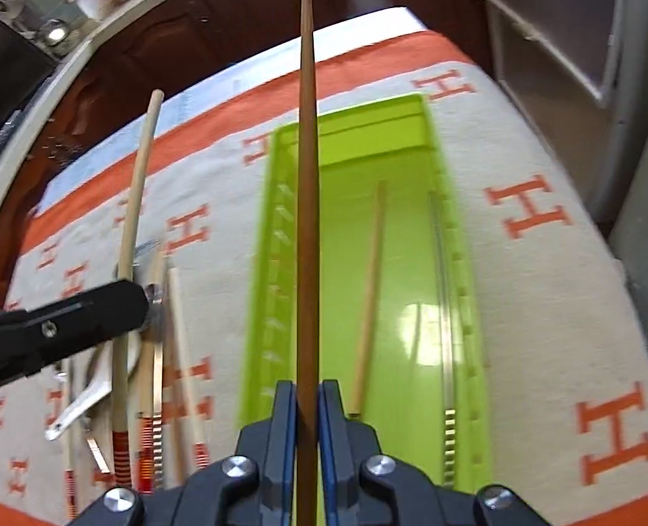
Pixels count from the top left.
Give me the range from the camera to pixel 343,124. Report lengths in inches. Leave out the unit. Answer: 10.7
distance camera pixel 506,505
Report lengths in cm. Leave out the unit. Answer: 6.0
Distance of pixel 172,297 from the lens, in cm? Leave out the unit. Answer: 29.5
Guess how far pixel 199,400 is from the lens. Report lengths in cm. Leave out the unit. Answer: 24.0
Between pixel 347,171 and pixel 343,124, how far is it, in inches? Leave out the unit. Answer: 1.5
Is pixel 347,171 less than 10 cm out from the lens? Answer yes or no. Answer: no
